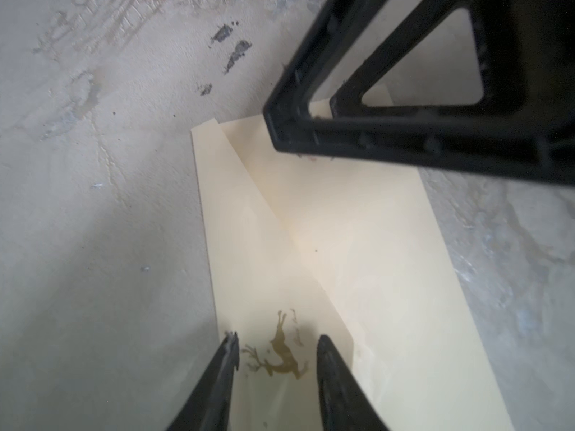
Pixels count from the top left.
how much farther is the spot at (x=42, y=108) compared to the spot at (x=367, y=335)
Give it in inches. Format: JSON

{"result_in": 1.2}

what is distance of the spot at (x=7, y=292) to the camera
Give it in inches. Format: JSON

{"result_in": 4.6}

Estimate depth: the spot at (x=189, y=43). Give it in inches. Format: JSON

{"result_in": 5.6}

What distance is there between the spot at (x=293, y=37) and the spot at (x=481, y=296)? Give it in inches. Format: JSON

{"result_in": 6.2}

what's the gap in depth from the spot at (x=481, y=296) to the spot at (x=293, y=37)
Give it in inches. Format: JSON

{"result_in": 1.2}

